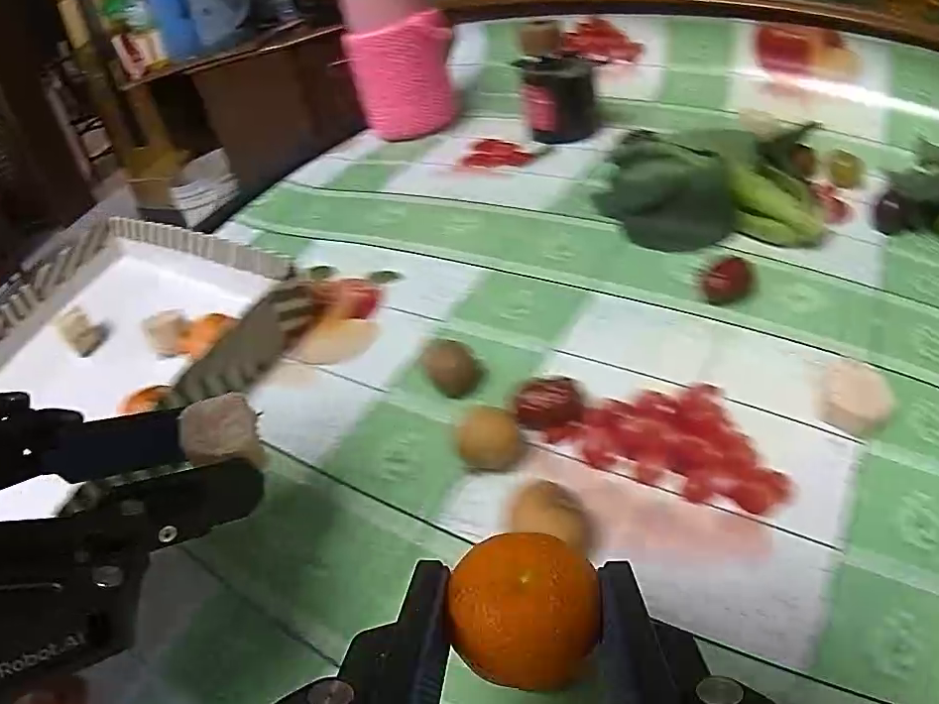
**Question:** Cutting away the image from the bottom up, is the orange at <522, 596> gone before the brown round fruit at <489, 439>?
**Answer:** Yes

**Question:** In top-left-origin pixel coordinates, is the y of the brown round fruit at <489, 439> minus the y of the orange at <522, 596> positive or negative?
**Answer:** Negative

